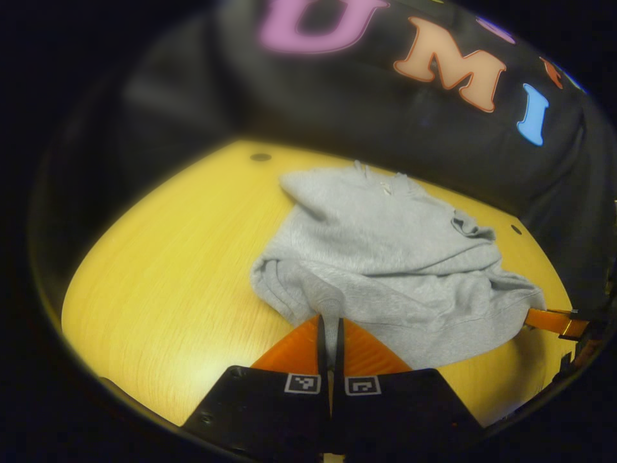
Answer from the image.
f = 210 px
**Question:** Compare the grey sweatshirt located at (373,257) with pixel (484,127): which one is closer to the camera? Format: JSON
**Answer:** {"estimate": "grey sweatshirt located at (373,257)"}

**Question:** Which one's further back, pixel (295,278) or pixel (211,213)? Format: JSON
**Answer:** {"estimate": "pixel (211,213)"}

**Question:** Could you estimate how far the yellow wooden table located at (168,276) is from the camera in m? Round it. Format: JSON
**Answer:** {"estimate_m": 0.19}

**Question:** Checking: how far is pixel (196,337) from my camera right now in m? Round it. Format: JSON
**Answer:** {"estimate_m": 0.15}

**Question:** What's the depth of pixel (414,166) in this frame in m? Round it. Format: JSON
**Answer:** {"estimate_m": 0.49}

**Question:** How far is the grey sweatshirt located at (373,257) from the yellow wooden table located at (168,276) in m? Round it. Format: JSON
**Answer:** {"estimate_m": 0.24}

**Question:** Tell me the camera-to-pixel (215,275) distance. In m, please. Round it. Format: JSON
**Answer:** {"estimate_m": 0.21}

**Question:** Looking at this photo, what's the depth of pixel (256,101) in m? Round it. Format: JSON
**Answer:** {"estimate_m": 0.44}

